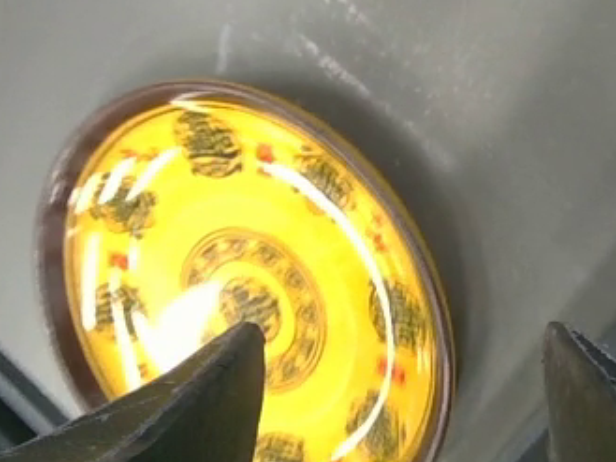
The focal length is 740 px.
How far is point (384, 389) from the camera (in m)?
0.219
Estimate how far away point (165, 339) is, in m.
0.250
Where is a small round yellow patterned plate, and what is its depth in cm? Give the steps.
Position in the image: (206, 208)
Edges: (66, 153), (438, 446)
Span in the image = √((438 − 66)² + (446 − 153)²) = 474 px
Actual span ≈ 14.9 cm
Distance from the camera = focal length × actual span ÷ span in the image = 740 × 14.9 ÷ 474 = 23.3 cm
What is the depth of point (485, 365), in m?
0.208
